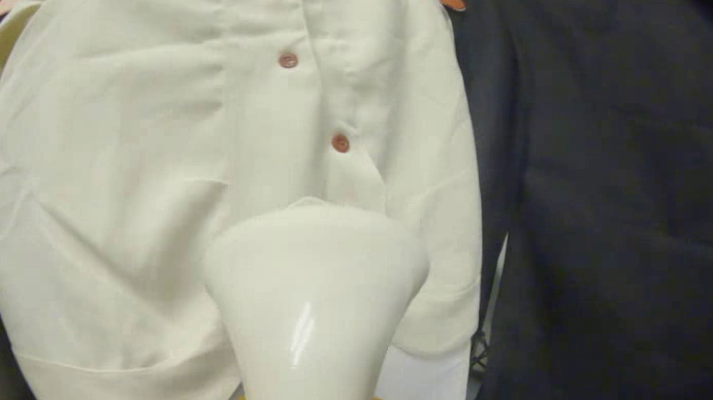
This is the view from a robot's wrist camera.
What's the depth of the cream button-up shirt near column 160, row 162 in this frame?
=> 18.7 centimetres from the camera.
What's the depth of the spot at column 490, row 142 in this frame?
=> 82.7 centimetres from the camera.
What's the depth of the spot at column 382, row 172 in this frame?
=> 27.2 centimetres from the camera.
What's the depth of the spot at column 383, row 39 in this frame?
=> 27.8 centimetres from the camera.
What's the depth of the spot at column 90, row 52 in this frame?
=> 16.5 centimetres from the camera.
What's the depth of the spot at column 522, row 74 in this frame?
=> 86.7 centimetres from the camera.
